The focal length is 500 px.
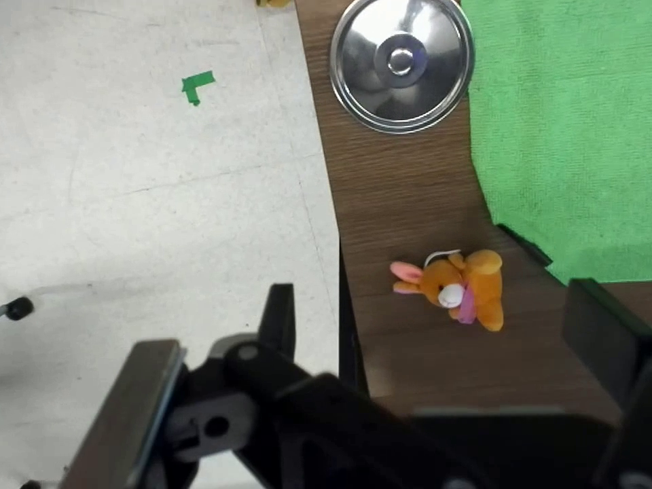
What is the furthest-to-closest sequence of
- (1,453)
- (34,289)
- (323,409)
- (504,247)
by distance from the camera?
(1,453), (34,289), (504,247), (323,409)

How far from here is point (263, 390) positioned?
0.329 feet

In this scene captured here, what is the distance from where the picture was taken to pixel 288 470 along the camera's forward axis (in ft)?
0.321

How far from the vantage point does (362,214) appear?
15.41 inches

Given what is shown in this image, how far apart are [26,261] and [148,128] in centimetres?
53.4

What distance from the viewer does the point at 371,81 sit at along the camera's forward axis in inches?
13.68

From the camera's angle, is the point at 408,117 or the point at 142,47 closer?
the point at 408,117

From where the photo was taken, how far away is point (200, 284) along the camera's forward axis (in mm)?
1299

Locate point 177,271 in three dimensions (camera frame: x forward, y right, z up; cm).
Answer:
(129.4, -37.9, -6.9)

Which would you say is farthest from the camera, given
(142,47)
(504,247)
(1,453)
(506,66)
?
(1,453)

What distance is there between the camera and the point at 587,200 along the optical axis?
1.156 ft

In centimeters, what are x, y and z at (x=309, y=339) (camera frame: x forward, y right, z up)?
(131.6, -4.3, -25.2)

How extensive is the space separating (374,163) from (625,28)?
0.185 metres

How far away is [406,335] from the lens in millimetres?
423

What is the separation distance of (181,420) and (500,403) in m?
0.385

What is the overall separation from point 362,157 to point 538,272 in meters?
0.163

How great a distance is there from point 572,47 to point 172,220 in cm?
106.7

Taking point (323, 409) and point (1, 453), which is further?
point (1, 453)

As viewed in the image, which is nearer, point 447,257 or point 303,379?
point 303,379

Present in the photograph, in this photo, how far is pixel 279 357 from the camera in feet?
0.373

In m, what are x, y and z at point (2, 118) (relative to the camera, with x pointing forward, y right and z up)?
(1.212, -0.761, 0.297)

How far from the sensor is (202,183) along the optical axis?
119.0 cm

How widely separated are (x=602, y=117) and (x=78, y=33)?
1121 millimetres
